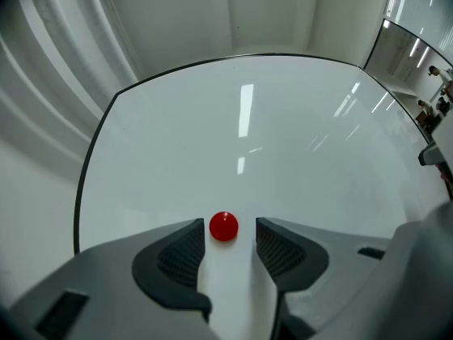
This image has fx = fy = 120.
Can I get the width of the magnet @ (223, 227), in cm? 2.9 centimetres
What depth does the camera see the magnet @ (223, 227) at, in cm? 11.7 centimetres
